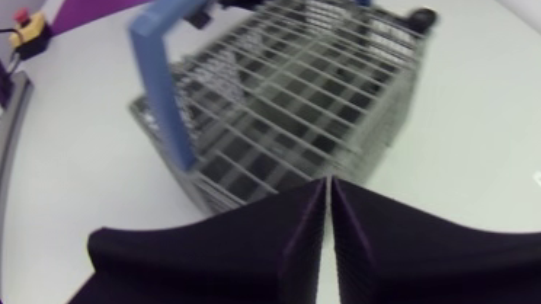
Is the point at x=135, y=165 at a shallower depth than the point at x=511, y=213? No.
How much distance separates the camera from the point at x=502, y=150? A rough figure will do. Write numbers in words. Thirty centimetres.
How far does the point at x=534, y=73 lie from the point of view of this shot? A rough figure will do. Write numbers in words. Thirty-six centimetres.
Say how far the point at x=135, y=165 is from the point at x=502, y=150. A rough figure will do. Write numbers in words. Forty centimetres.
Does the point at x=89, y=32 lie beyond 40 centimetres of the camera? Yes.
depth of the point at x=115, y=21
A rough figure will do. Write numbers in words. Fifty-five centimetres.
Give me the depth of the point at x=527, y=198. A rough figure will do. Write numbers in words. Twenty-six centimetres.
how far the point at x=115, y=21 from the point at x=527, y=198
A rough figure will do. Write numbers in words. Sixty-nine centimetres.
